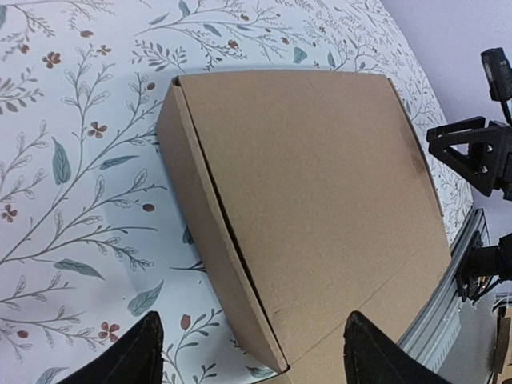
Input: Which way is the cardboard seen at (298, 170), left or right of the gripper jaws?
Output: Right.
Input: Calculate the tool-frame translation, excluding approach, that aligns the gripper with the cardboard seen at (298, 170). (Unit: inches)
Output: Right 1.1 inches, up 1.0 inches.
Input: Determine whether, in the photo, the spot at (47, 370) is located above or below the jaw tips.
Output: Below.
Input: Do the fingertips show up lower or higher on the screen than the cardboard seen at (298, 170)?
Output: Lower.
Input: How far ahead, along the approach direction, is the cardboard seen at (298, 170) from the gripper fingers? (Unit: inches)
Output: 3.9 inches.
